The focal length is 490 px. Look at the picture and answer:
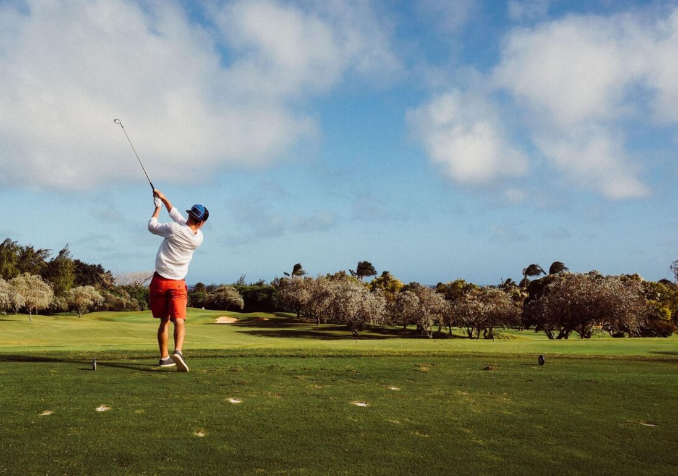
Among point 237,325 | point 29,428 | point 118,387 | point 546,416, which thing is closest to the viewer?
point 29,428

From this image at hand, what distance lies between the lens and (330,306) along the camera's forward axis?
56183mm

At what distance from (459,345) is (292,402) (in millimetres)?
18198

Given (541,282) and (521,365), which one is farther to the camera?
(541,282)

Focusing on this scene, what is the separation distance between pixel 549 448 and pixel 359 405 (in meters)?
2.63

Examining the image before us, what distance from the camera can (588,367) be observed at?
12.5 meters

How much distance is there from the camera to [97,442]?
5.03 meters

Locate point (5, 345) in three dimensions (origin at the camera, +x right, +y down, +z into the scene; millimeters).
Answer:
(-17221, 5563, 25683)

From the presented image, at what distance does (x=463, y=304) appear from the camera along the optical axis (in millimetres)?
52722

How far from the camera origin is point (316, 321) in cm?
7440

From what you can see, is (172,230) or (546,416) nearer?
(546,416)

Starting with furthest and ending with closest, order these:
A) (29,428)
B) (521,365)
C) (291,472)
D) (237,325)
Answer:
(237,325) → (521,365) → (29,428) → (291,472)

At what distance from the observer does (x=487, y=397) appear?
7.86m

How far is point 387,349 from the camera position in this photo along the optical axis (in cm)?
1952

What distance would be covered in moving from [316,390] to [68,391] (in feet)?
12.4

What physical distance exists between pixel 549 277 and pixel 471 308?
23938 mm

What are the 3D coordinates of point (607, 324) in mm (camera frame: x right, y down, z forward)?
(26063, 8408, 47639)

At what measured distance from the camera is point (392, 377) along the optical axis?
32.5 ft

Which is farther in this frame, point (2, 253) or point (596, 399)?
point (2, 253)

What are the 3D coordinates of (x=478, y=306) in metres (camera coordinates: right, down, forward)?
(14.47, 7.20, 51.15)

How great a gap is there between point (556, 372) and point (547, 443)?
6.44m

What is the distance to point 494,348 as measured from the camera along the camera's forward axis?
69.3 ft

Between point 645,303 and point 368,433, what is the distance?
52.7 meters
